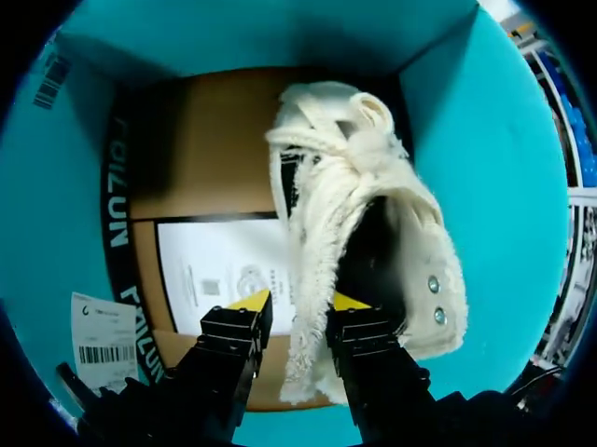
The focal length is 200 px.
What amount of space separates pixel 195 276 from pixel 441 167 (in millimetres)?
218

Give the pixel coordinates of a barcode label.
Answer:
[98,336]

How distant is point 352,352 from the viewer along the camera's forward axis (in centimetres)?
6.3

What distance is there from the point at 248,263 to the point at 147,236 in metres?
0.101

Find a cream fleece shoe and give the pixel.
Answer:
[373,214]

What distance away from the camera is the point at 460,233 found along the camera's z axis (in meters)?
0.101

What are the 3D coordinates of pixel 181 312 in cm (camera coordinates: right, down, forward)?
(-11.3, 8.8, 15.1)

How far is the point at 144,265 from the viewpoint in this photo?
144 mm

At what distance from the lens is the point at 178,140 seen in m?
0.143

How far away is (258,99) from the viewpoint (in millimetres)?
147

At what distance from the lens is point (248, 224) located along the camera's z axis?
0.505 feet

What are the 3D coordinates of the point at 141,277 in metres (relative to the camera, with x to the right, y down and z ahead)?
(-0.156, 0.057, 0.144)

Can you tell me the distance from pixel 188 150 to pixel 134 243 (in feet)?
0.342

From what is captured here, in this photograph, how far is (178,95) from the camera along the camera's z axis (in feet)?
0.450

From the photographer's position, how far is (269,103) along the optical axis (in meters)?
0.149

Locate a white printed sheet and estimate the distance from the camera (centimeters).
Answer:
(225,270), 15.4 centimeters

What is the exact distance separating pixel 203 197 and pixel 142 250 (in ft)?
0.278
